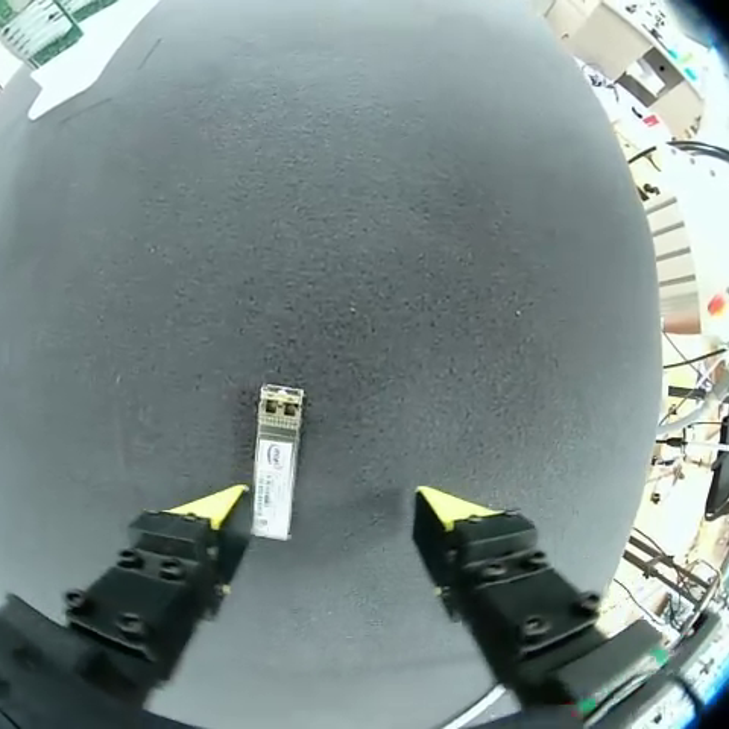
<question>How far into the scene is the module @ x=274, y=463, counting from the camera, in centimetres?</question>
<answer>10.2 cm</answer>
